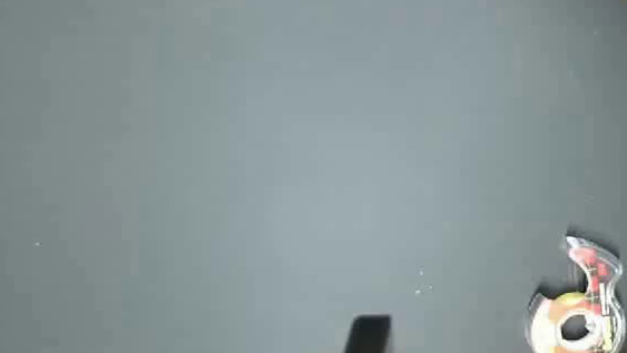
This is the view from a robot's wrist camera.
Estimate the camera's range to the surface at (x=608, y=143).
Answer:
20.0in
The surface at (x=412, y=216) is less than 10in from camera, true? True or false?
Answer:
false
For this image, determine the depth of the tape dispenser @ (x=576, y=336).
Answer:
20.7in
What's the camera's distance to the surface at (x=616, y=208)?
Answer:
20.3in
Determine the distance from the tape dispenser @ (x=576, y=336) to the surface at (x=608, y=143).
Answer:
5.2in
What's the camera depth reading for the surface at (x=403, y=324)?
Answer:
21.2in
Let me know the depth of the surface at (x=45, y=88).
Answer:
20.6in
